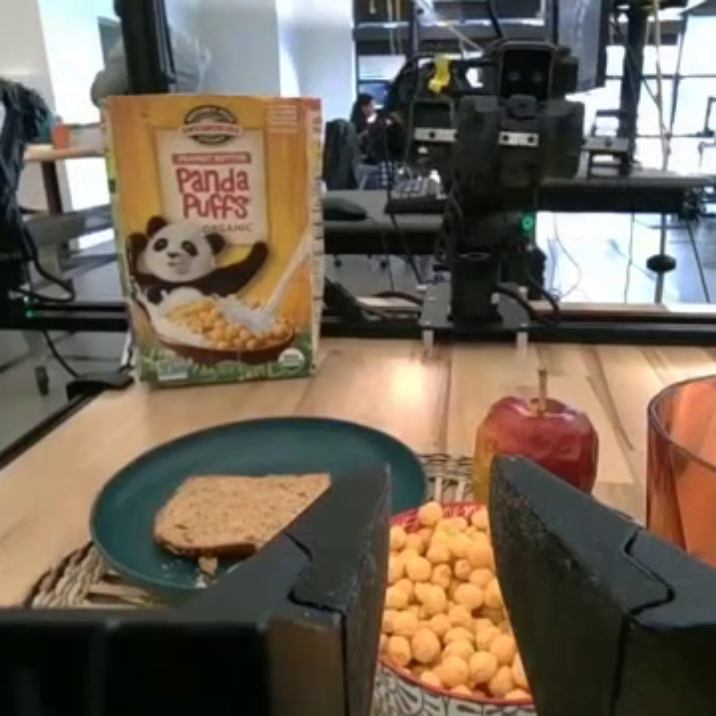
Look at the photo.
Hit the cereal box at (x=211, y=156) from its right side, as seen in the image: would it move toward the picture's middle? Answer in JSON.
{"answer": "no"}
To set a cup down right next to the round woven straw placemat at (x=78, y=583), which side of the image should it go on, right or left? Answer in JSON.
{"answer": "left"}
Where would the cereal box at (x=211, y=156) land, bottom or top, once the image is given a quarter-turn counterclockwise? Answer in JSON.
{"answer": "bottom"}
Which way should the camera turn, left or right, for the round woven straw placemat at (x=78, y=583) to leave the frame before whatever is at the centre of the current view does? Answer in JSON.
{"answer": "right"}
